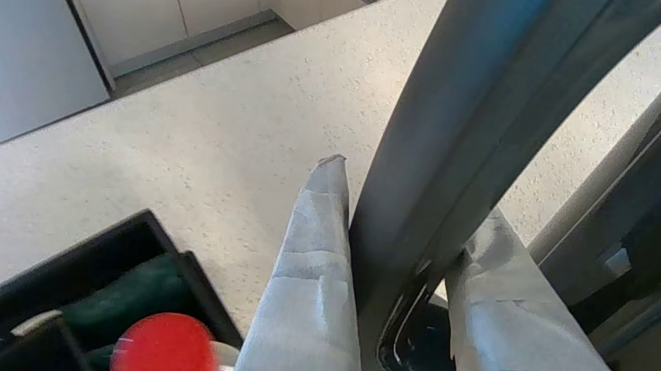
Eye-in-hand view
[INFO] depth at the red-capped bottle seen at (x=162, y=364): 17.4 cm
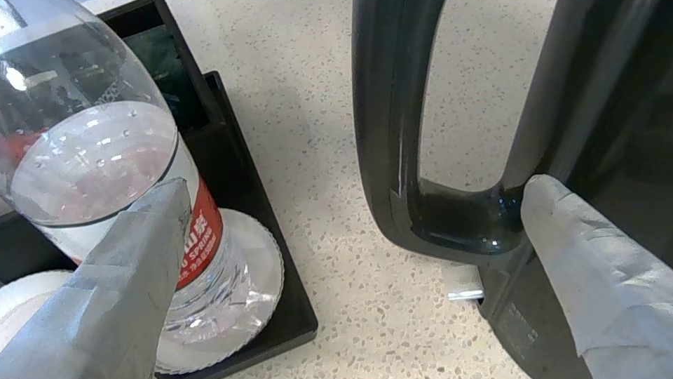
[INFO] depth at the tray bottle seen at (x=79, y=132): 14.0 cm
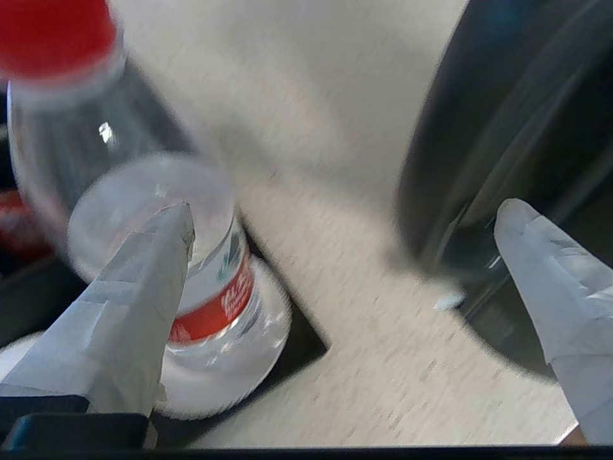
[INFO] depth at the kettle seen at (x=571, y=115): 14.1 cm
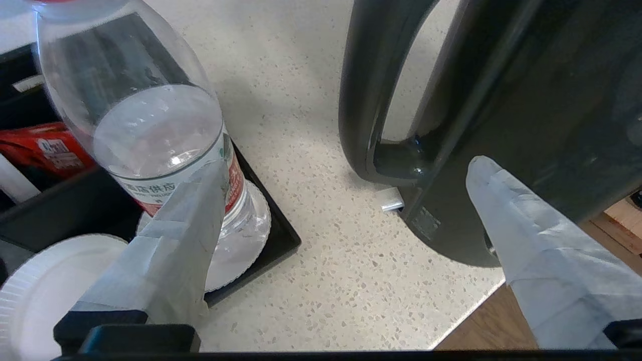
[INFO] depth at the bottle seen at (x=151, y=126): 13.7 cm
